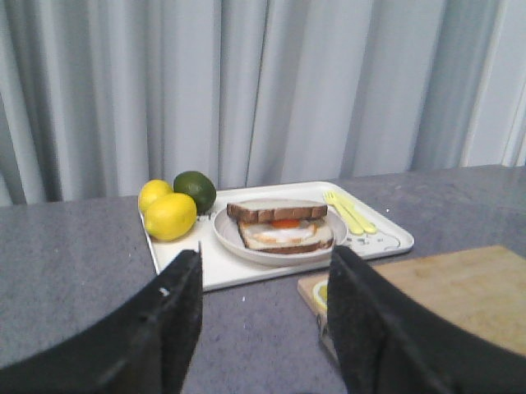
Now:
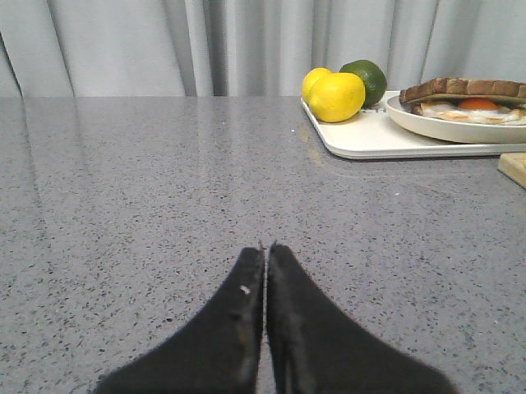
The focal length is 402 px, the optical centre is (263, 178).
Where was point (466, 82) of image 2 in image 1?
[273, 211]
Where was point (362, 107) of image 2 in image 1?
[197, 213]
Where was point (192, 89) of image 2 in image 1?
[21, 197]
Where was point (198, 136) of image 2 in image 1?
[27, 277]
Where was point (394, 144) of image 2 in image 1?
[219, 270]
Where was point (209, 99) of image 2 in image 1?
[40, 209]
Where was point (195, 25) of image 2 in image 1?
[19, 136]
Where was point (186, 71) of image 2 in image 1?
[12, 178]
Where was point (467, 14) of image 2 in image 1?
[279, 120]
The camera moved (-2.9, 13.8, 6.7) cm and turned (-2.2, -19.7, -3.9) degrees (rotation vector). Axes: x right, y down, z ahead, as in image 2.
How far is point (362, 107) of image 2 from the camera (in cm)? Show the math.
In image 1: (197, 213)
Lens distortion: small
With the camera's turn undone = (197, 213) rotated by (2.2, 19.7, 3.9) degrees = (335, 198)
Shift in y = 198 - 107 = 91 px
Pixels from centre = 198 - 178 = 20 px
Depth = (focal length · move down - pixels from centre · move ahead) / shift = (402 · 13.8 - 20 · 6.7) / 91 = (5547.6 - 134) / 91 = 5413.6 / 91 = 59.5 cm
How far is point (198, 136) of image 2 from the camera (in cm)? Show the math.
In image 1: (27, 277)
Lens distortion: small
With the camera's turn undone = (27, 277) rotated by (2.2, 19.7, 3.9) degrees = (183, 240)
Shift in y = 240 - 136 = 104 px
Pixels from centre = 240 - 178 = 62 px
Depth = (focal length · move down - pixels from centre · move ahead) / shift = (402 · 13.8 - 62 · 6.7) / 104 = (5547.6 - 415.4) / 104 = 5132.2 / 104 = 49.3 cm
